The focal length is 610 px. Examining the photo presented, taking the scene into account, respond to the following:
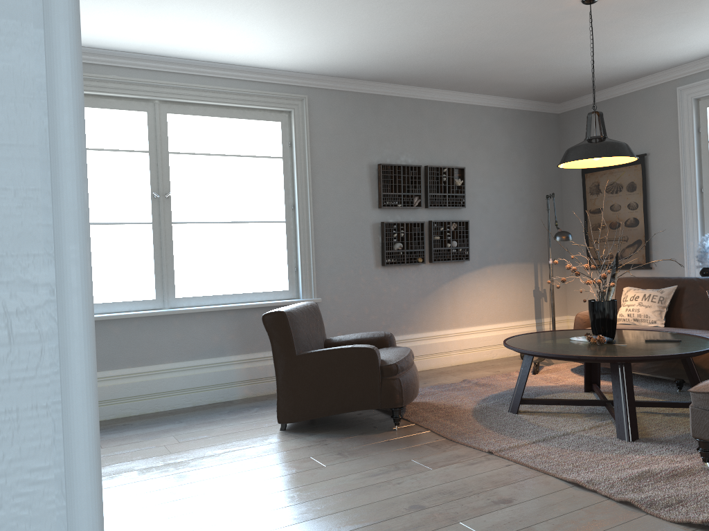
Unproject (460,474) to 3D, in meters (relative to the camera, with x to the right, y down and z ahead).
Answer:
(0.53, 1.07, 3.07)

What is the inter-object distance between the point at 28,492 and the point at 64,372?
0.13ft

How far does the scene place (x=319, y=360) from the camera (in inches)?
154

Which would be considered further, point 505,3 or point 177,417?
point 177,417

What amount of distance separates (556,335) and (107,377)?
3.30 metres

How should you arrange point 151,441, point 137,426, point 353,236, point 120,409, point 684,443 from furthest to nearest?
point 353,236, point 120,409, point 137,426, point 151,441, point 684,443

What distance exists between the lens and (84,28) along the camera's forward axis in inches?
162

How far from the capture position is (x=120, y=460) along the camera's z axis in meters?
3.54

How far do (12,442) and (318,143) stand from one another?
5398 millimetres

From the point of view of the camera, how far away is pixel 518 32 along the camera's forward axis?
15.0ft

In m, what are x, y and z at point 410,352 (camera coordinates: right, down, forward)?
(0.39, 0.64, 4.26)

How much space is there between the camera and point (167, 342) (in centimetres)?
480

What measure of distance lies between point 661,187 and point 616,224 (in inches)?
23.0

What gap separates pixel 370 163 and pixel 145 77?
6.83 ft

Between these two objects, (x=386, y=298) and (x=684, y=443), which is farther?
(x=386, y=298)

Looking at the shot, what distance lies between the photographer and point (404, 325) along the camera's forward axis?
19.3 feet

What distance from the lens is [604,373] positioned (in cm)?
534

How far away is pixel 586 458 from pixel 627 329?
5.54ft

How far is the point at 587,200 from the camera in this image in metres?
6.61

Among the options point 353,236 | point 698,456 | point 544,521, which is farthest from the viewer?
point 353,236

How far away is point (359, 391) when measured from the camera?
3.87 meters

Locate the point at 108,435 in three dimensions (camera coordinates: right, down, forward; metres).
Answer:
(-1.64, 1.16, 4.09)

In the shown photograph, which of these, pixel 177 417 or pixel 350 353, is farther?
pixel 177 417
